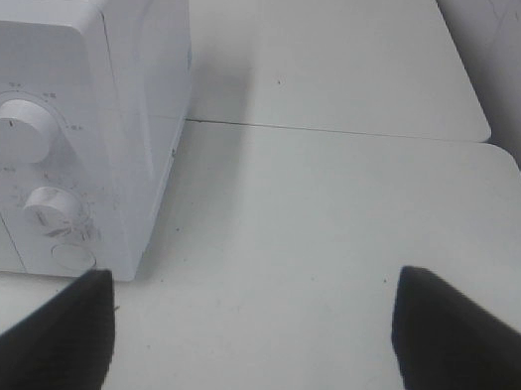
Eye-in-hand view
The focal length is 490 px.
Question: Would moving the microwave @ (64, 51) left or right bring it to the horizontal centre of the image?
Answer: Right.

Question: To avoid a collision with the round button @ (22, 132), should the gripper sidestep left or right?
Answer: Right.

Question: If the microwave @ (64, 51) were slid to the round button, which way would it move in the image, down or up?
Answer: Down.

